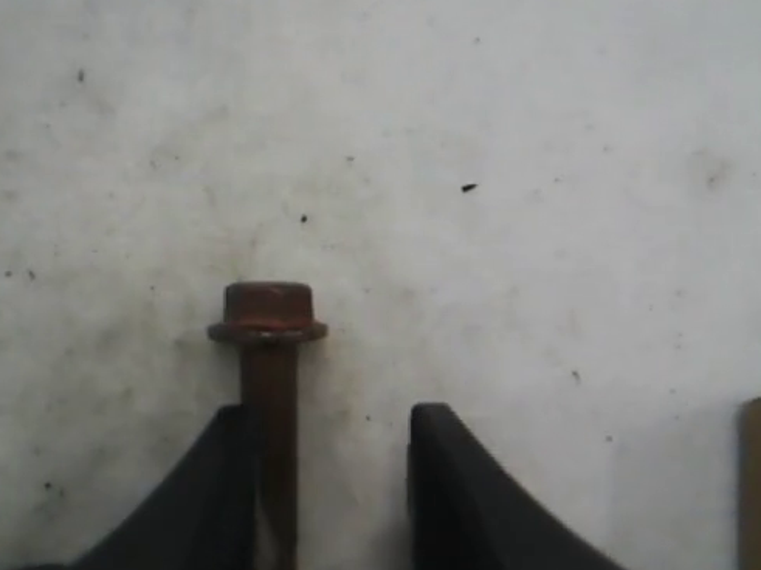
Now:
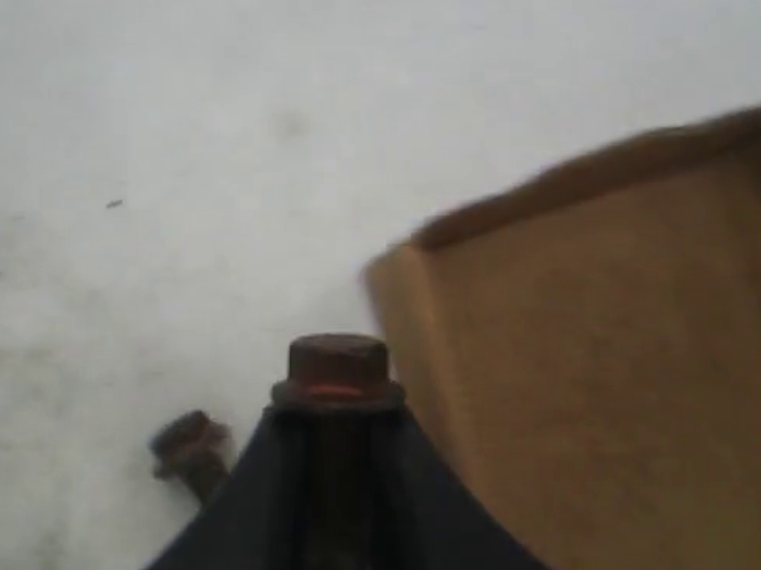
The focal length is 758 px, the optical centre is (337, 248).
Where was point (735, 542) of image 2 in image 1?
out of view
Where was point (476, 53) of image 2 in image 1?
out of view
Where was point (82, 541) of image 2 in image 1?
out of view
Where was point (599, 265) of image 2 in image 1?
out of view
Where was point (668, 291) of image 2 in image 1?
out of view
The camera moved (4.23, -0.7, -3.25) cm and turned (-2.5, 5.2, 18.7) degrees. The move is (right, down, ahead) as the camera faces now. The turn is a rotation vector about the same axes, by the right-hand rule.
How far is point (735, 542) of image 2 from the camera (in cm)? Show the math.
In image 1: out of view, so can't triangulate
Depth by eye ≈ 21.7 cm
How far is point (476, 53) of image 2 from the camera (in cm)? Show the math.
In image 1: out of view, so can't triangulate
Depth by eye ≈ 20.0 cm
